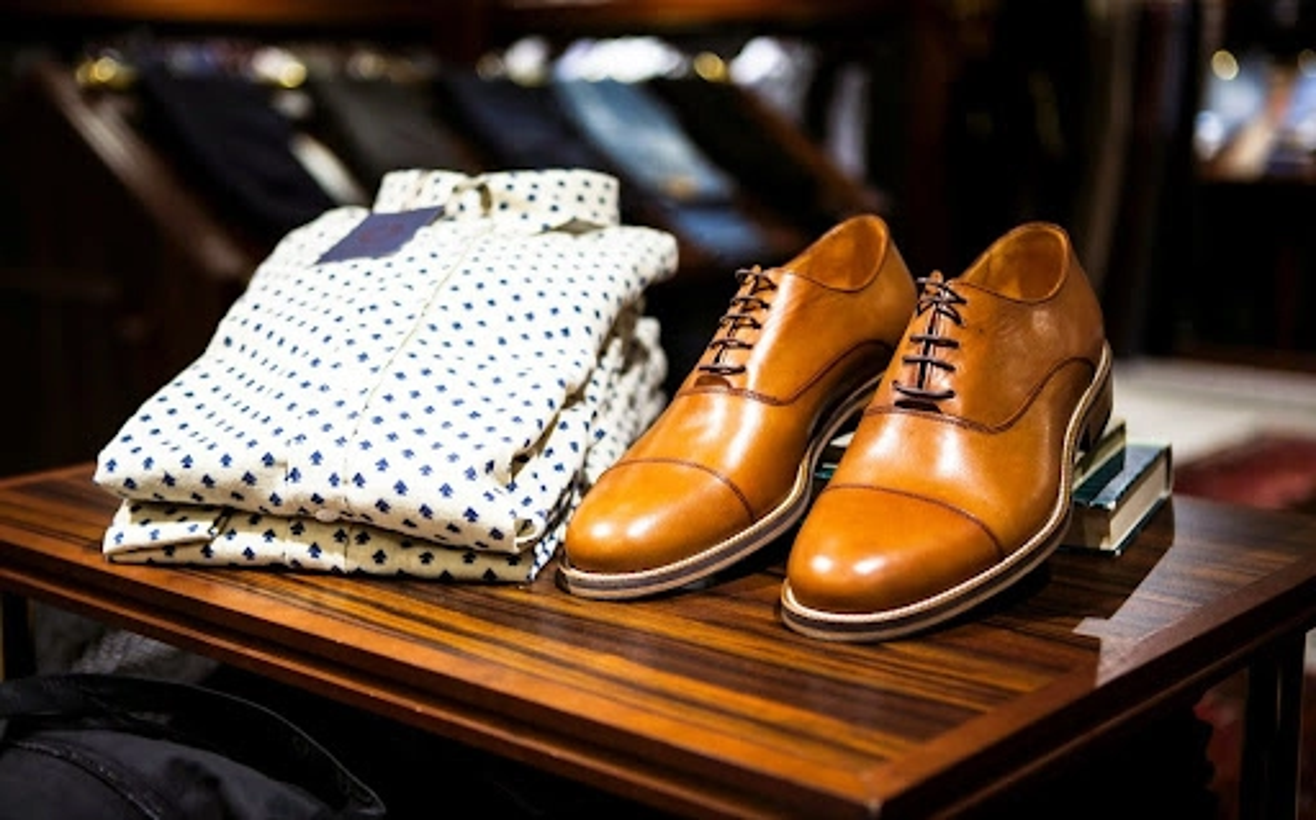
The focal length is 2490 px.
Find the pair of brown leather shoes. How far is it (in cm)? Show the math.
Location: (908, 453)
Edge pixels: (559, 577), (1103, 330)
Size in the image = √((1103 − 559)² + (577 − 330)²) = 597 px
Real size ≈ 32.6 cm
Depth = focal length × real size / size in the image = 2490 × 32.6 / 597 = 136.0 cm
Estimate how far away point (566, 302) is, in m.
1.503
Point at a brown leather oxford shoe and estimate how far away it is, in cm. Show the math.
Location: (957, 451)
Edge pixels: (844, 636), (1070, 245)
Size in the image = √((1070 − 844)² + (636 − 245)²) = 452 px
Real size ≈ 24.1 cm
Depth = focal length × real size / size in the image = 2490 × 24.1 / 452 = 132.8 cm
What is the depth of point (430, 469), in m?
1.364
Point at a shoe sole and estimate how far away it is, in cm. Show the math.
Location: (983, 582)
Edge pixels: (821, 638), (1111, 410)
Size in the image = √((1111 − 821)² + (638 − 410)²) = 369 px
Real size ≈ 19.1 cm
Depth = focal length × real size / size in the image = 2490 × 19.1 / 369 = 128.9 cm
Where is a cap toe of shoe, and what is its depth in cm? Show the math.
Location: (882, 551)
Edge pixels: (790, 561), (995, 543)
Size in the image = √((995 − 790)² + (561 − 543)²) = 206 px
Real size ≈ 10.6 cm
Depth = focal length × real size / size in the image = 2490 × 10.6 / 206 = 128.1 cm
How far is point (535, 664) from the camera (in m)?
1.252
